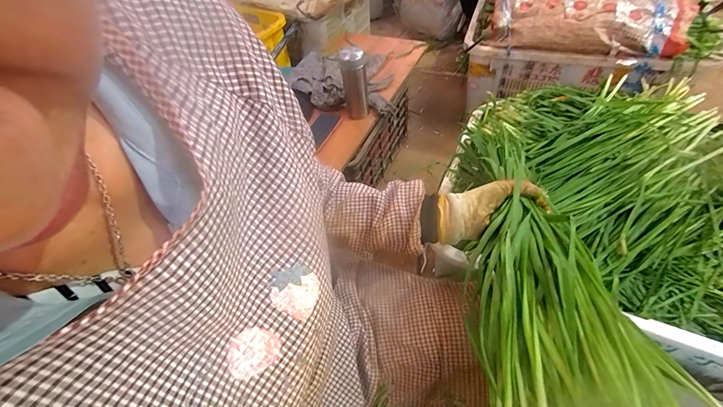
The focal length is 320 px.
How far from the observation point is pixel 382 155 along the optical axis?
1131 millimetres

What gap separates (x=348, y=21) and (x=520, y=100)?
41.77 inches

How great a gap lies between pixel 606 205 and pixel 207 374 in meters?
0.64

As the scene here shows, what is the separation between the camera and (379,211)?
0.43m

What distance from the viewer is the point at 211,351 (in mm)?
219

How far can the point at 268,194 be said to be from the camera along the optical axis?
243 mm

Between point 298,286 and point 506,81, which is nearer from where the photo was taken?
point 298,286

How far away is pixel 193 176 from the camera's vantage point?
189 mm

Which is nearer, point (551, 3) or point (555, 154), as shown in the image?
point (555, 154)

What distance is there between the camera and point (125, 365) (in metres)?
0.17

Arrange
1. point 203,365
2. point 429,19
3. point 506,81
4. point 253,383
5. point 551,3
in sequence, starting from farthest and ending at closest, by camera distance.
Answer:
point 429,19, point 506,81, point 551,3, point 253,383, point 203,365

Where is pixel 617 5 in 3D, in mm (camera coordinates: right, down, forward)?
(687, -532, 863)

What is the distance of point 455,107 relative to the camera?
1440 mm

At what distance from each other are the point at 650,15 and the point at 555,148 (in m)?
0.62

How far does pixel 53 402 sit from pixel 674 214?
79.1cm

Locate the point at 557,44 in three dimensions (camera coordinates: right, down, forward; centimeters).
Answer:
(56.1, -45.5, 92.1)

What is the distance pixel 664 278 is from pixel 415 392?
49.3 centimetres

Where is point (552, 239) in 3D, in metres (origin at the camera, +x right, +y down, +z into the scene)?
(0.212, 0.040, 0.357)

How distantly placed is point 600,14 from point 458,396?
3.340ft

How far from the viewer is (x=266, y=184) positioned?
0.24 metres

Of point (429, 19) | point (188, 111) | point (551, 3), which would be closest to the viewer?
point (188, 111)

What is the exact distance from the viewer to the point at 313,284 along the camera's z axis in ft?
0.88

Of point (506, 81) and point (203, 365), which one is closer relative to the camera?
point (203, 365)
